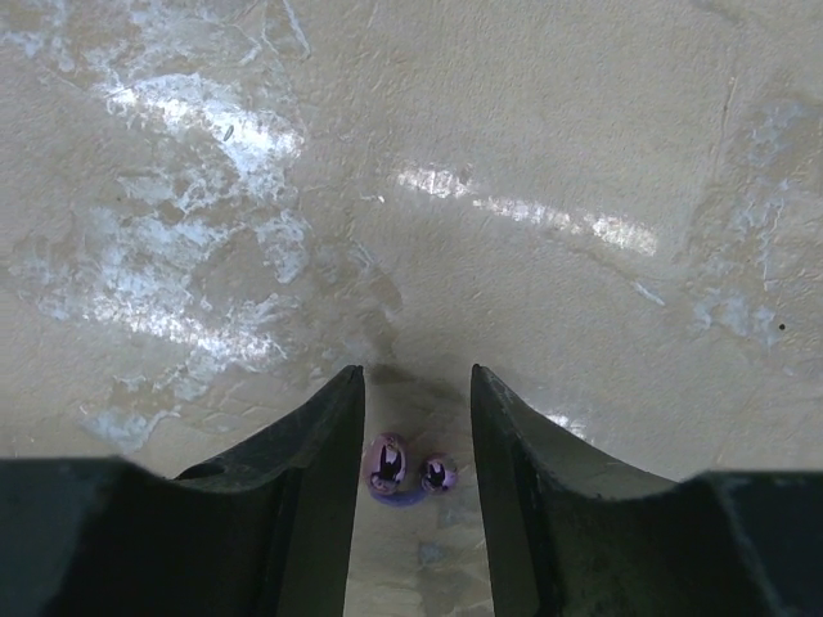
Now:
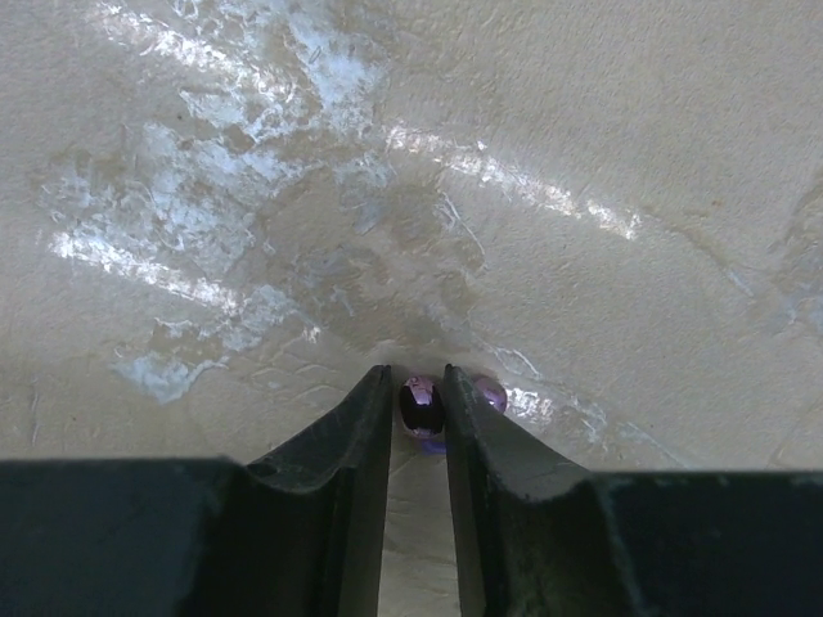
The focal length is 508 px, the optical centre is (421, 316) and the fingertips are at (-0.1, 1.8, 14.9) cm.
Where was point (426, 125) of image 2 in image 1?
[332, 182]
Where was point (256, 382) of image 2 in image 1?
[207, 427]
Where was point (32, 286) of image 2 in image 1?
[6, 357]
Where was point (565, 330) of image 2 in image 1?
[486, 355]
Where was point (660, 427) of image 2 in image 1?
[594, 441]
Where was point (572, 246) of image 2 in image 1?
[481, 275]
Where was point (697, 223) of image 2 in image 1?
[598, 242]
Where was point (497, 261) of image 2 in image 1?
[412, 297]
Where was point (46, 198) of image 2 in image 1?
[13, 280]
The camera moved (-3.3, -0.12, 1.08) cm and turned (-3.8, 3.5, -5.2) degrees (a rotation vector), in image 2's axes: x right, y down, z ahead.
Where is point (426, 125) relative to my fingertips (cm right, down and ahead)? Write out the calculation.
In image 1: (332, 182)
Lens distortion: small
Corrected for the turn = (332, 182) rotated by (3.8, -3.5, 5.2) degrees = (312, 134)
Shift in x = 312 - 426 = -114 px
Pixels from centre = 312 - 421 = -109 px
Depth = (focal length · move right - pixels from centre · move ahead) / shift = (508 · (-3.3) - (-109) · 1.08) / (-114) = (-1676.4 - (-117.72)) / (-114) = -1558.68 / (-114) = 13.7 cm
Right of the camera = (x - centre x) · depth / focal length = (426 - 421) · 13.7 / 508 = 0.1 cm
Down from the camera = (y - centre y) · depth / focal length = (125 - 316) · 13.7 / 508 = -5.2 cm
From the fingertips = (right, down, depth) - fingertips = (0.1, -5.2, 13.7) - (-0.1, 1.8, 14.9) = (0.2, -7.0, -1.2) cm
Between the fingers? no
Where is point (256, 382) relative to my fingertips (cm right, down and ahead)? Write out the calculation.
In image 1: (207, 427)
Lens distortion: small
Corrected for the turn = (207, 427) rotated by (3.8, -3.5, 5.2) degrees = (164, 373)
Shift in x = 164 - 256 = -92 px
Pixels from centre = 164 - 421 = -257 px
Depth = (focal length · move right - pixels from centre · move ahead) / shift = (508 · (-3.3) - (-257) · 1.08) / (-92) = (-1676.4 - (-277.56)) / (-92) = -1398.84 / (-92) = 15.2 cm
Right of the camera = (x - centre x) · depth / focal length = (256 - 421) · 15.2 / 508 = -4.9 cm
Down from the camera = (y - centre y) · depth / focal length = (382 - 316) · 15.2 / 508 = 2.0 cm
From the fingertips = (right, down, depth) - fingertips = (-4.9, 2.0, 15.2) - (-0.1, 1.8, 14.9) = (-4.8, 0.2, 0.3) cm
Between the fingers? maybe
